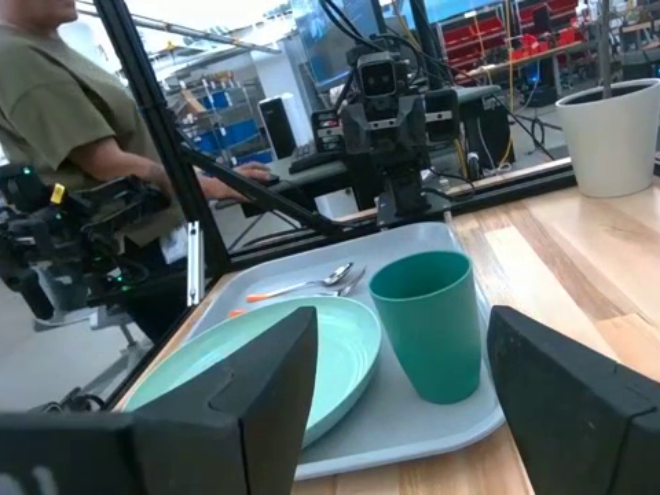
- In 3D, how far are the fingertips from the cup @ <428, 327>?
- 205 millimetres.
